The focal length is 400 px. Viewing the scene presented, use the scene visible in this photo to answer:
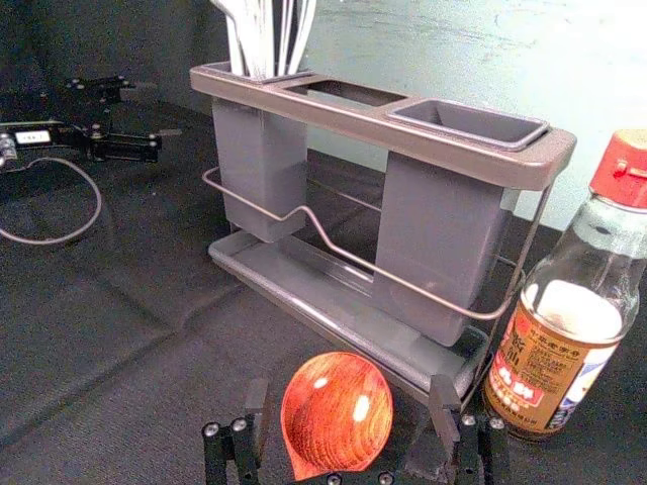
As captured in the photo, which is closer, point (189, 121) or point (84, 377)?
point (84, 377)

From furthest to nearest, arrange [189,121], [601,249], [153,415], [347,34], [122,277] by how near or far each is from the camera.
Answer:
[347,34], [189,121], [122,277], [153,415], [601,249]

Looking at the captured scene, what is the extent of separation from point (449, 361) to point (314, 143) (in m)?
0.78

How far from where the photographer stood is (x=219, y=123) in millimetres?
284

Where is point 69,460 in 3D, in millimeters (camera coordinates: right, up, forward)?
(-138, -118, 214)

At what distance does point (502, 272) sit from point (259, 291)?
0.719 feet

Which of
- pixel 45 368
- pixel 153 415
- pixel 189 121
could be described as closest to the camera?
pixel 153 415

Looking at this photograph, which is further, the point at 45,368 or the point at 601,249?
the point at 45,368

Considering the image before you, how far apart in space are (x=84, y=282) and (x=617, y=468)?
1.275ft

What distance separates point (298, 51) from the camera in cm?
25.5

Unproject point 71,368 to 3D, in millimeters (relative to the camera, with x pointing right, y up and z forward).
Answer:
(-167, -83, 261)

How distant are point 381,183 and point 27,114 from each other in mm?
369

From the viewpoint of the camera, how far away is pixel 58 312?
0.30 metres

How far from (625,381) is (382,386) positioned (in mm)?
171

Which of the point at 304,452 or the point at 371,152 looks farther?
the point at 371,152

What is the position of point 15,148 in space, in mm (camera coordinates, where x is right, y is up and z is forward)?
(-238, 74, 306)

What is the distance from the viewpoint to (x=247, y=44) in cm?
25.4

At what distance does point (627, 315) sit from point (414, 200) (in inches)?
4.24

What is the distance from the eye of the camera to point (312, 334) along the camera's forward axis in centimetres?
29.3

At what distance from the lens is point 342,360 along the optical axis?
241 mm

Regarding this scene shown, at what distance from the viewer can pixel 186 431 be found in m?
0.23

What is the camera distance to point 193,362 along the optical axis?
26.9cm

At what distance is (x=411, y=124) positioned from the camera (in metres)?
0.18
